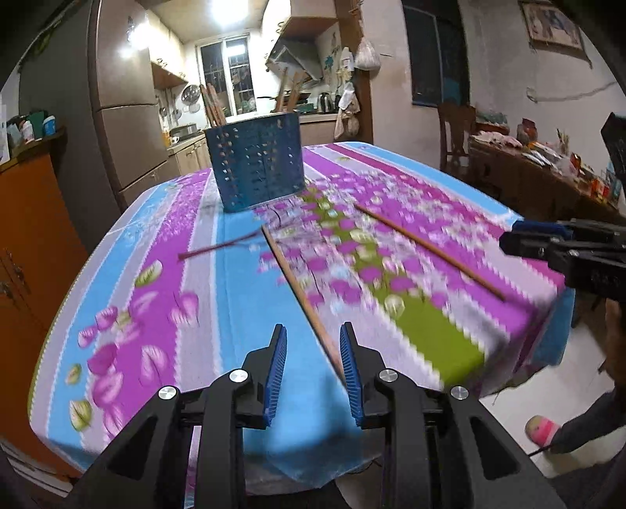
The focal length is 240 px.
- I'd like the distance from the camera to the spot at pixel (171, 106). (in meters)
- About 2.383 meters
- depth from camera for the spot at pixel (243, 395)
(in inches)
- About 2.8 inches
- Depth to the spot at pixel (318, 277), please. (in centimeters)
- About 22.7 centimeters
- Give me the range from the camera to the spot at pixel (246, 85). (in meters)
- About 2.760 meters
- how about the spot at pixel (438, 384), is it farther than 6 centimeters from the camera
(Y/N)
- Y
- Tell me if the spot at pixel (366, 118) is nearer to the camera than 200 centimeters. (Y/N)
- Y
